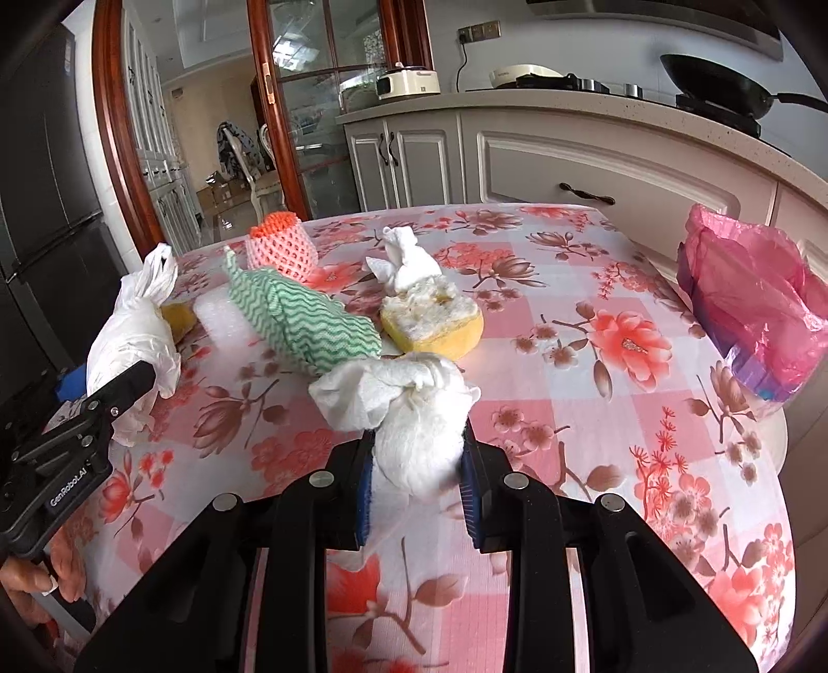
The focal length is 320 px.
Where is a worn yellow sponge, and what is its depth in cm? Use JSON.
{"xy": [429, 316], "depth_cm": 21.1}
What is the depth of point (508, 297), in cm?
26.5
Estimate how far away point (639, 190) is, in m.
0.417
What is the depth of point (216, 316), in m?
0.228
